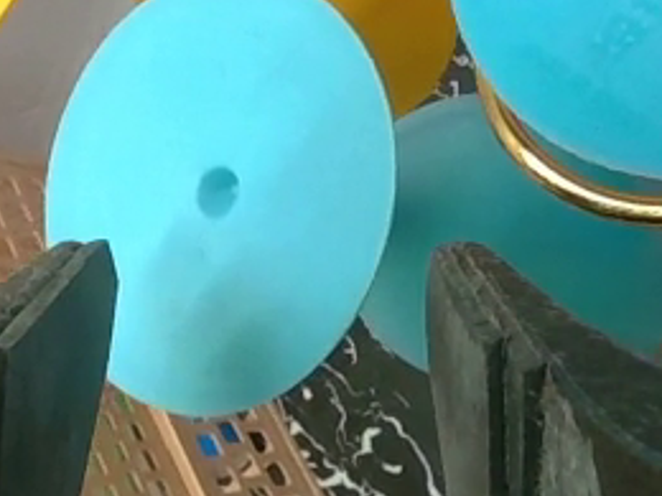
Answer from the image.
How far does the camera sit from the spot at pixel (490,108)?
14.2 centimeters
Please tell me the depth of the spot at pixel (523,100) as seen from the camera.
12.9 centimeters
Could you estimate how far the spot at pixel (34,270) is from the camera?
12.7 centimeters
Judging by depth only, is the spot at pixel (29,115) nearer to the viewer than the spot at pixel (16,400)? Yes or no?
No
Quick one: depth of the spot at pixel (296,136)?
15.8 centimeters
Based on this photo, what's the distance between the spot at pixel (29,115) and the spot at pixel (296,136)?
58.6 centimeters
